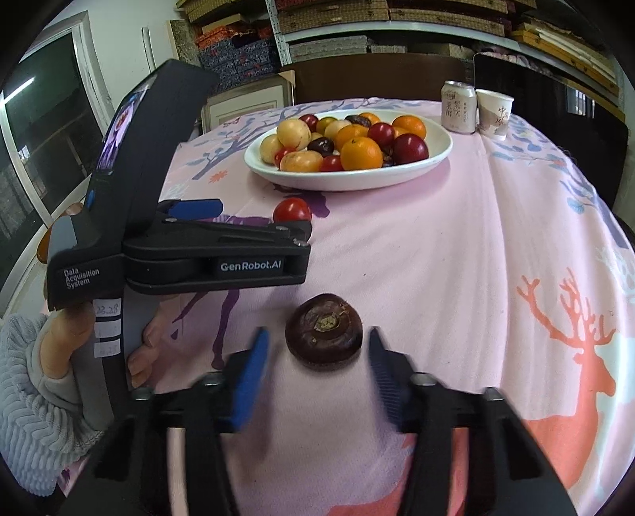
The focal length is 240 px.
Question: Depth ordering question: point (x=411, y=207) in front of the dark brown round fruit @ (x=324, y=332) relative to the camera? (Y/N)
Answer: N

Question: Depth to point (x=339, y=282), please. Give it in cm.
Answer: About 16.3 centimeters

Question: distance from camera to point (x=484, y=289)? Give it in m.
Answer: About 0.134 meters

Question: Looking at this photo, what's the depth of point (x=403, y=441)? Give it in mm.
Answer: About 90 millimeters

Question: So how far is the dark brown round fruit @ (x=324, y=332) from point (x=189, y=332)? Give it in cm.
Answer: About 10.4 centimeters

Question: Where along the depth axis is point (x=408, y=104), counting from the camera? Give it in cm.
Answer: About 44.3 centimeters

